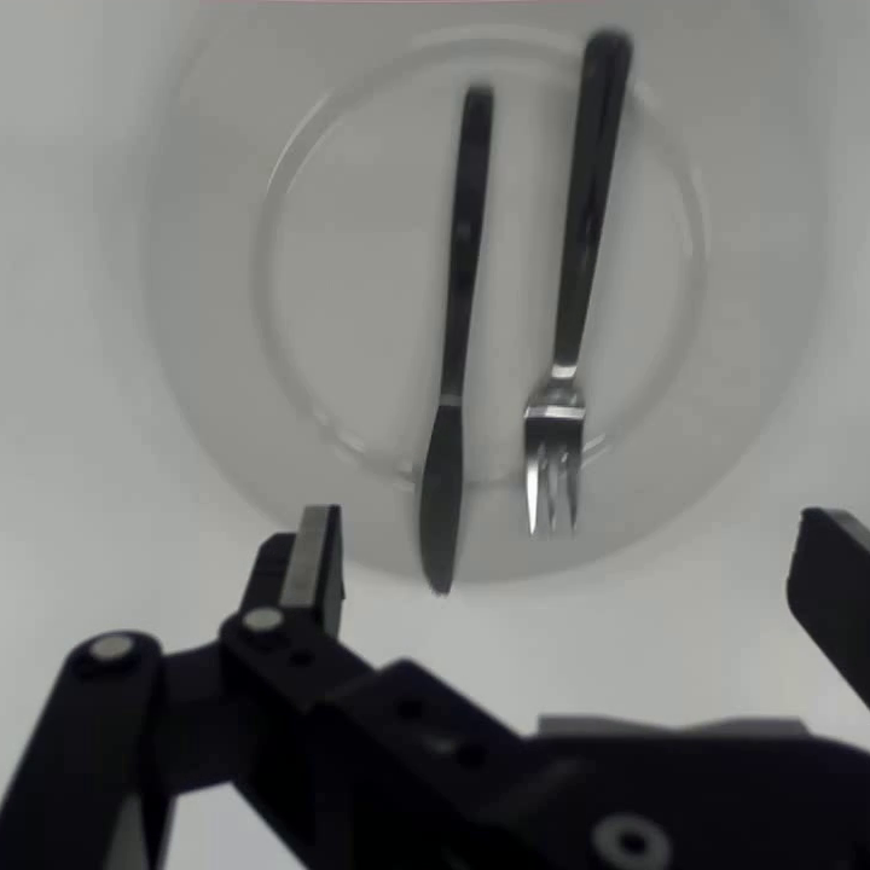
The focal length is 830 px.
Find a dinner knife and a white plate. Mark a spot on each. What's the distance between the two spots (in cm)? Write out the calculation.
Dinner knife: pixel (462, 284), depth ~ 32.7 cm
White plate: pixel (206, 302), depth ~ 32.4 cm
Gap in the image plane ~ 10.1 cm
Depth gap = 32.7 - 32.4 = 0.3 cm
Distance = sqrt(gap in the image plane**2 + depth gap**2) = sqrt(10.1**2 + 0.3**2) = 10.1 cm
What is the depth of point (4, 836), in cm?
7.7
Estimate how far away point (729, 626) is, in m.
0.407
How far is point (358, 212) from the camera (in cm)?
31.8
